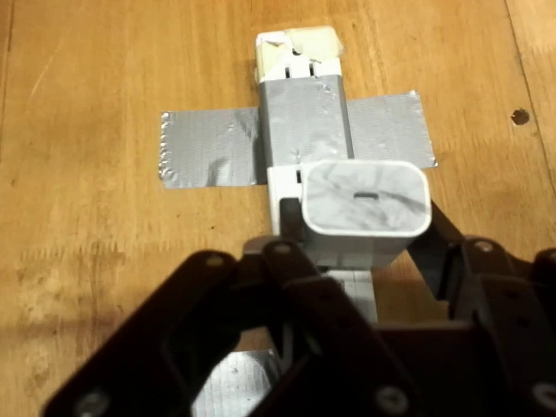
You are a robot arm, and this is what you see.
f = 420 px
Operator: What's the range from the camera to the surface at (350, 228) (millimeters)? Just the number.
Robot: 140
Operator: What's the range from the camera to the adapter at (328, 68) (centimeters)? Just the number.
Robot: 23
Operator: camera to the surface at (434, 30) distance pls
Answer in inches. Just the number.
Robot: 10
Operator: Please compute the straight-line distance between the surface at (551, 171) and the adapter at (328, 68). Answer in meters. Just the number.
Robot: 0.14
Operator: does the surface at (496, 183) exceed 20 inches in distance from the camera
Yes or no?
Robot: No.
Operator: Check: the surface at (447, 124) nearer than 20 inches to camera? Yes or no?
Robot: Yes.
